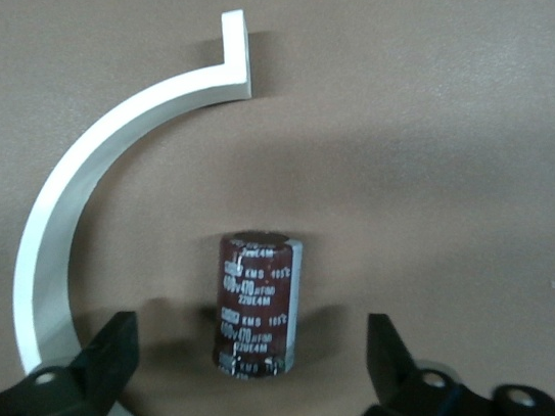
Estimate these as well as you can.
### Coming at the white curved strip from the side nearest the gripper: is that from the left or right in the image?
Right

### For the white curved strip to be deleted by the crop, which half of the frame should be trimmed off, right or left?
Left

